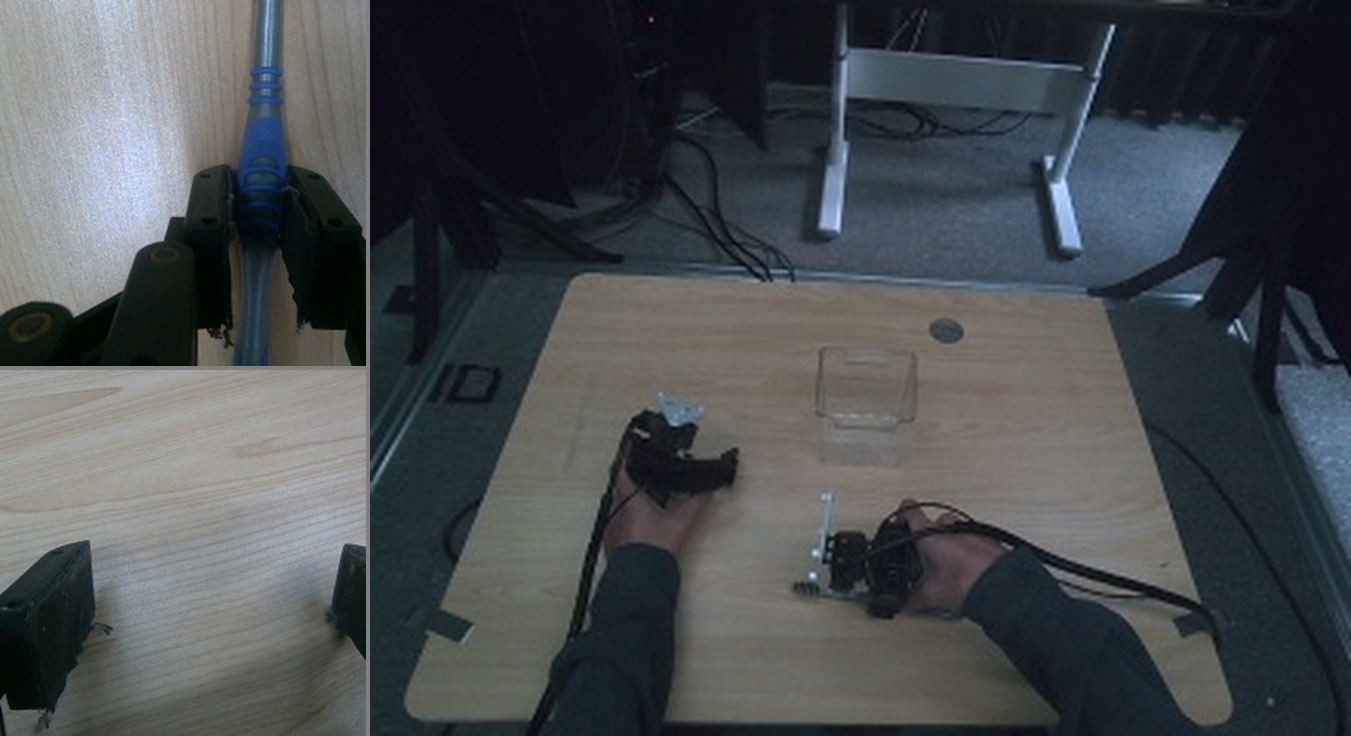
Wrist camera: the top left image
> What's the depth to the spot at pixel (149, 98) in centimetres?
10.3 cm
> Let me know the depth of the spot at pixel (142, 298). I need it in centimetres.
6.1 cm
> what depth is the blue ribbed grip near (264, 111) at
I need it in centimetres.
9.3 cm
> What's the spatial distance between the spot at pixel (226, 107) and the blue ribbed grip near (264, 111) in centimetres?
1.2 cm
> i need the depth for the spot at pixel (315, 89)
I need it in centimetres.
9.7 cm
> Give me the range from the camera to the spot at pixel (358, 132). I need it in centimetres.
9.9 cm
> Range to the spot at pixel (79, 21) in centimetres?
9.9 cm
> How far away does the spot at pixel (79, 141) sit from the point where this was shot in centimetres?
10.9 cm
